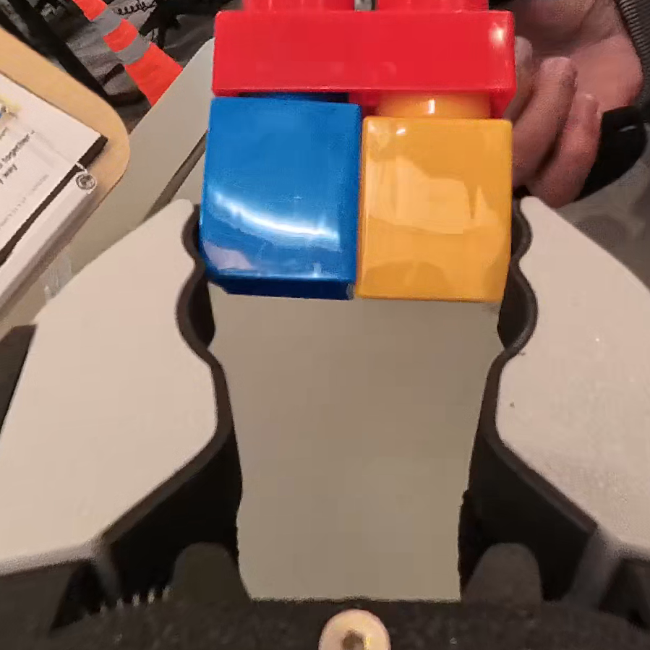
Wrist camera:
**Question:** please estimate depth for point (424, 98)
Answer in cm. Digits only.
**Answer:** 11.3

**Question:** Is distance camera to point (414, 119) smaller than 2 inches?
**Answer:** no

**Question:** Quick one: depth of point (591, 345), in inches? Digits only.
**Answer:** 3.3

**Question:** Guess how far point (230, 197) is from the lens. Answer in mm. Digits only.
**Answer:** 114

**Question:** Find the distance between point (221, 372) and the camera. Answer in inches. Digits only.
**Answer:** 3.3

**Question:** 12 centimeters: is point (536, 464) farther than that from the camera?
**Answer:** no

